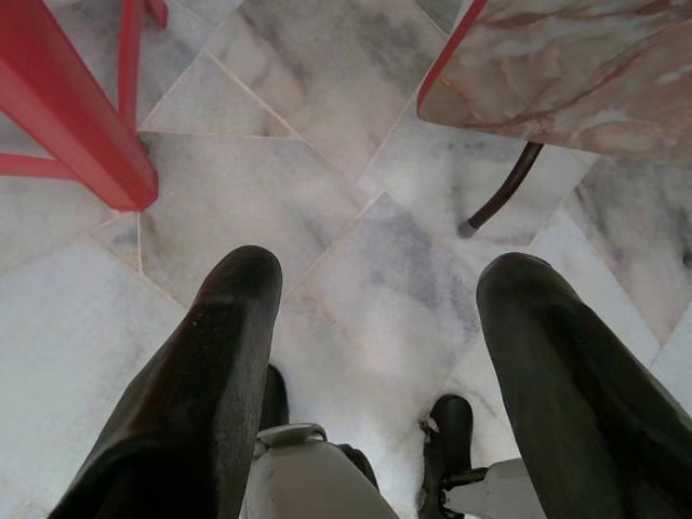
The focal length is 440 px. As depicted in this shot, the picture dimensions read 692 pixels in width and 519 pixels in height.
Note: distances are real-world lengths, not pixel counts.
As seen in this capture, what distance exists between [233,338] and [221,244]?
61.4 centimetres

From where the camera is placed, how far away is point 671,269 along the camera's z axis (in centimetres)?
82.2

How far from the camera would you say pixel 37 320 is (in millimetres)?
594

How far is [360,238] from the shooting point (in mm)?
699

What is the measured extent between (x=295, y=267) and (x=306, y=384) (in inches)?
6.81

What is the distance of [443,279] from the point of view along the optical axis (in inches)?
28.25

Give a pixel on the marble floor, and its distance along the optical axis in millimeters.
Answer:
(346, 217), 700 millimeters

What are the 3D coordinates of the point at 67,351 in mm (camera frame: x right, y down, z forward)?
(-378, 119, 596)

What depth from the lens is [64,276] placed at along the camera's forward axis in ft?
1.99

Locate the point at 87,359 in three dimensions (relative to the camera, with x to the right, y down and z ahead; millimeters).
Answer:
(-354, 130, 599)

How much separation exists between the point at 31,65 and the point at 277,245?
37.5 centimetres

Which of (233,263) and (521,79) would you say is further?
(521,79)

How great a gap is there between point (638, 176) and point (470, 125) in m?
0.55

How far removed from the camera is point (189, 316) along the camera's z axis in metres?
0.07

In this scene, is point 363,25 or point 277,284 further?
point 363,25

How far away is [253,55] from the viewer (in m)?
0.71

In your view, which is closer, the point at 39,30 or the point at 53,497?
the point at 39,30

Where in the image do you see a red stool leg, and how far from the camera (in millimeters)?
(76, 120), 431 millimeters

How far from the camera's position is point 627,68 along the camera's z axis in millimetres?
373
